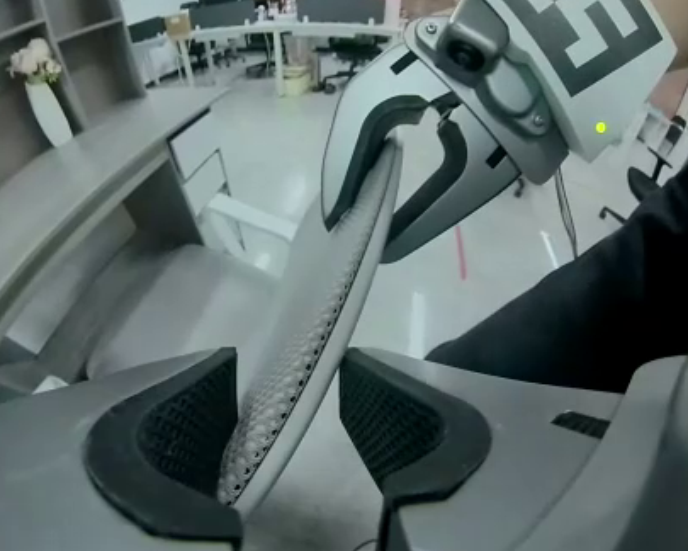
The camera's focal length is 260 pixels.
How far from the camera would you say point [366, 119] is?

~12.2 centimetres

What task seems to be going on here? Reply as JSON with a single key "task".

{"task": "holding a thin textured object with two grippers, possibly passing it from one to the other"}

From where this photo was taken, how far away is point [89, 162]?

~33.3 centimetres

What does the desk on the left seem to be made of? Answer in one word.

Wood

I want to know how far point [209, 22] is from the camera.

~160.2 centimetres

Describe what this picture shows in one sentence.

Two grippers hold a thin, grey object with a dotted texture in an office with desks, chairs and a vase of pale flowers on the left.

What's the depth of the spot located at [328, 286] in this frame?

~11.1 centimetres

